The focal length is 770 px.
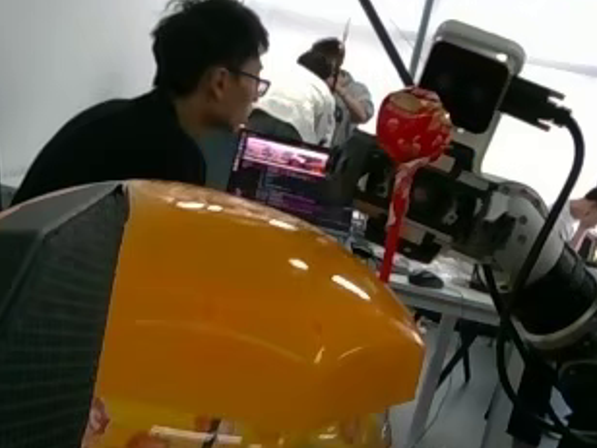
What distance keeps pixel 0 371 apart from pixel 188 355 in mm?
115

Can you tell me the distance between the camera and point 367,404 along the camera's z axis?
0.196 meters

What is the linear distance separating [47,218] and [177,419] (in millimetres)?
112

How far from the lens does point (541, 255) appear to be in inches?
17.22

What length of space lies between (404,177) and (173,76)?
43.00 inches

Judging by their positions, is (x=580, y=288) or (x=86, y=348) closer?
(x=86, y=348)

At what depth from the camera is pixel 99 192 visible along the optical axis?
0.310 feet

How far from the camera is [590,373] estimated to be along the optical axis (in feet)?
1.513

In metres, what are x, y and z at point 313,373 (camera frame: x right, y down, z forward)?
(0.004, 0.035, 0.185)

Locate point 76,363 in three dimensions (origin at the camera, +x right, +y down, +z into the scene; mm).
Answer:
(-24, 15, 84)

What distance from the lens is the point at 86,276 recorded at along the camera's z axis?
0.287 feet

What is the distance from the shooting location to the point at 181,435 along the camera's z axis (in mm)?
182

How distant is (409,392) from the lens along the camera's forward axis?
0.690 ft

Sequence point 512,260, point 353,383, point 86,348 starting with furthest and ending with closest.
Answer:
1. point 512,260
2. point 353,383
3. point 86,348

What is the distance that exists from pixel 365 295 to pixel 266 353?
4.0cm

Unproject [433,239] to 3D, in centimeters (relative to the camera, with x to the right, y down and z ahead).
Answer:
(7.1, 0.8, 40.6)

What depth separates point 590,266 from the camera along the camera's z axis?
1.587 ft

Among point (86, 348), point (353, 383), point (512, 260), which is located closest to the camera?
point (86, 348)

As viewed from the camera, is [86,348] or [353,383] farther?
[353,383]

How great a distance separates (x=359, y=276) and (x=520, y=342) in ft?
0.979

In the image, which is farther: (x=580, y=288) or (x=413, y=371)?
(x=580, y=288)

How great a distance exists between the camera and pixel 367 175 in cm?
38.4

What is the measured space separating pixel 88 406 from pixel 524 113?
0.318 meters
